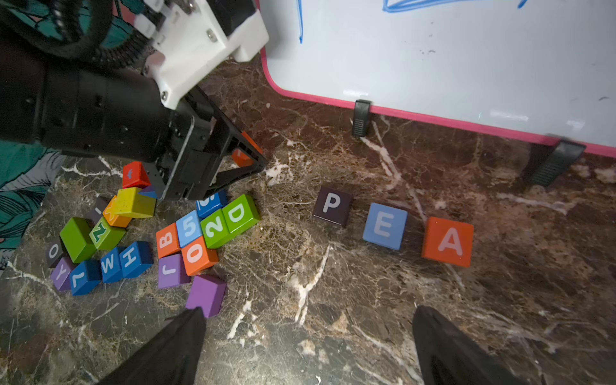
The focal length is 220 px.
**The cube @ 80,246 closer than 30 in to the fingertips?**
Yes.

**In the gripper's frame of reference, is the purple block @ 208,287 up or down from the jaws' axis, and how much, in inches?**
3.2 down

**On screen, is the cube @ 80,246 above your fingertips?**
Yes.

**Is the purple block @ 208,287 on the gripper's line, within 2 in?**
No.

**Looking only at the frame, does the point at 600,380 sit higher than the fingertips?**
No.

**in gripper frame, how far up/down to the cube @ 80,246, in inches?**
3.6 down

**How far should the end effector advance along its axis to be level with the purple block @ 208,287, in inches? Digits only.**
3.5

